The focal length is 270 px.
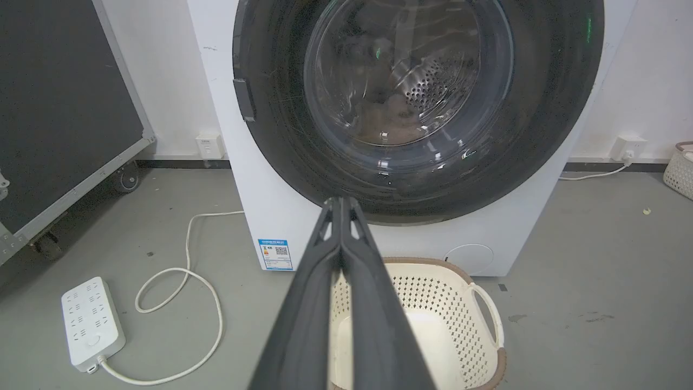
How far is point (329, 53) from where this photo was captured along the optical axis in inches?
15.82

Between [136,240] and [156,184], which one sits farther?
[156,184]

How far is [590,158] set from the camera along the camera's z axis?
1034 millimetres

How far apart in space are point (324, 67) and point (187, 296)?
63.4cm

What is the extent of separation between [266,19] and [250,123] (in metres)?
0.148

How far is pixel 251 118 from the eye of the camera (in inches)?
15.80

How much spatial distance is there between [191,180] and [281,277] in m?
0.693

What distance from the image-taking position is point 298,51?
382 millimetres

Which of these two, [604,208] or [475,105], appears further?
[604,208]

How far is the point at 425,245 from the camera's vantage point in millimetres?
591

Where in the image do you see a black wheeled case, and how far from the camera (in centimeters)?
(54,109), 69.3 centimeters

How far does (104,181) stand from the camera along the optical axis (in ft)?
3.278

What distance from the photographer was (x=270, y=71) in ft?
1.239

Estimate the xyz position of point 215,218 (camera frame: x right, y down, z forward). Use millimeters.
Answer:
(-442, 99, 900)

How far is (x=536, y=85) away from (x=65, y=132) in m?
1.137

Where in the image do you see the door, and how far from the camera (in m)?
(406, 81), 0.432 m

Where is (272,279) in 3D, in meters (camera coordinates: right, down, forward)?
(-0.187, 0.233, 0.685)

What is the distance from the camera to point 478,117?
0.431 meters

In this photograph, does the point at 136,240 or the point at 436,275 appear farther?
the point at 136,240
